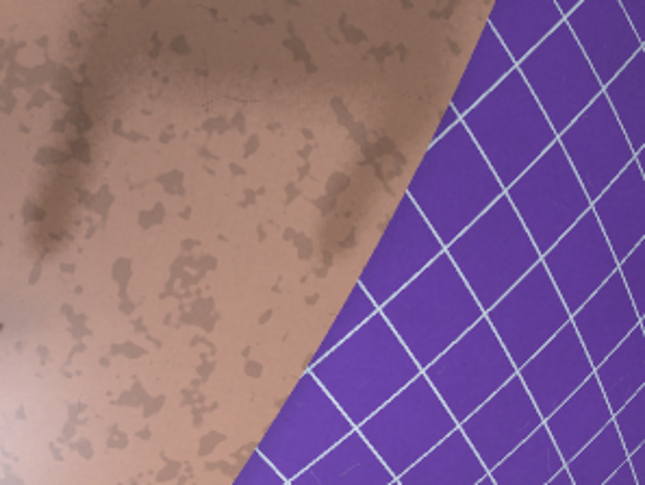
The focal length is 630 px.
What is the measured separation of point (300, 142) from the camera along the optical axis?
0.172 m

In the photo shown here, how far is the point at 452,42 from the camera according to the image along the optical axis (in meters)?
0.182

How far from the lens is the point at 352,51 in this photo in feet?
0.564

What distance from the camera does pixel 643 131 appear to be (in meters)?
0.215

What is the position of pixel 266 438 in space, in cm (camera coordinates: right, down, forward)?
(-1.6, 6.0, 18.8)

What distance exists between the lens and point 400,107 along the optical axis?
180 mm

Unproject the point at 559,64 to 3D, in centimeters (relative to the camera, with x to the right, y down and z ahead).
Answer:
(8.1, -5.8, 19.8)

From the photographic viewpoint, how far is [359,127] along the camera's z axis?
0.177m

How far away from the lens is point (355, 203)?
0.180 metres

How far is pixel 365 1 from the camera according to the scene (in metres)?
0.171

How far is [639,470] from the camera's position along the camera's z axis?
25.3 cm
